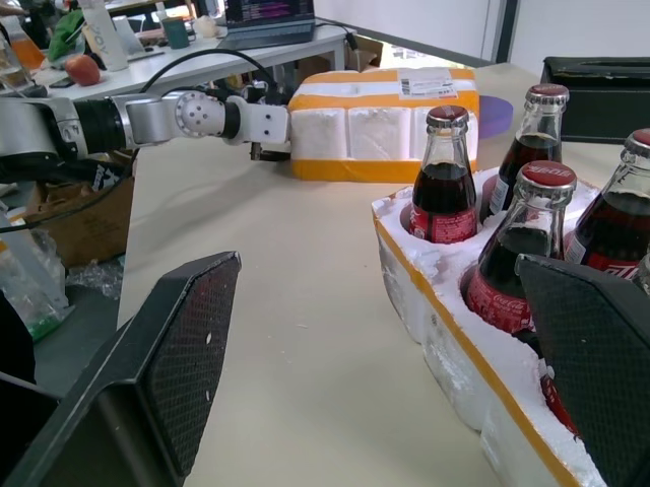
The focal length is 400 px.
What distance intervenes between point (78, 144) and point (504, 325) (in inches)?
16.77

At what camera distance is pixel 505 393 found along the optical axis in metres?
0.204

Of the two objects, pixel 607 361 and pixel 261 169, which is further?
pixel 261 169

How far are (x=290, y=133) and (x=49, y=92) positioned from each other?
43.34 inches

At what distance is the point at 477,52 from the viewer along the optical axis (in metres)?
1.086

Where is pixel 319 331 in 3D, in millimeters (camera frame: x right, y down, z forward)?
(-2, 79, 362)

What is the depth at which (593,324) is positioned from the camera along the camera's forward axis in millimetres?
73

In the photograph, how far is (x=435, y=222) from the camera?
0.301 metres

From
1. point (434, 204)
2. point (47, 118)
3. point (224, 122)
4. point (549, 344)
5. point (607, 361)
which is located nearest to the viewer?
point (607, 361)

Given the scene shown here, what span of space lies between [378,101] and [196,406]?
47.6 centimetres

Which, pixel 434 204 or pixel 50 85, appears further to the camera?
pixel 50 85

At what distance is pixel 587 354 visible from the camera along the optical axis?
7.5cm

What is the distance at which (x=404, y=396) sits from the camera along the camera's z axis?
305mm

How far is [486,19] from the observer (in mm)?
1021

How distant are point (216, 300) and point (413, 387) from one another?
264mm

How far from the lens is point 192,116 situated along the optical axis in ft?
1.559

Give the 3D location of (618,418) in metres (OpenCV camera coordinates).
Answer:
(0.050, 0.029, 0.067)

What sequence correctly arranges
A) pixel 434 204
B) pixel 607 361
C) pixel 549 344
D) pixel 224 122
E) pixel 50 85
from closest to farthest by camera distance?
pixel 607 361 < pixel 549 344 < pixel 434 204 < pixel 224 122 < pixel 50 85

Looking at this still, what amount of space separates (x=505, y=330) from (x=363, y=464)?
0.131 metres

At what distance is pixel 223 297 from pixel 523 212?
0.187 m

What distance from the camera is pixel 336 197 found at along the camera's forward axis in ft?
1.737

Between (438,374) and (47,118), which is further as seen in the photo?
(47,118)

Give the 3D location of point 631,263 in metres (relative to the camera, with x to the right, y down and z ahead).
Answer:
(0.192, 0.012, 0.247)
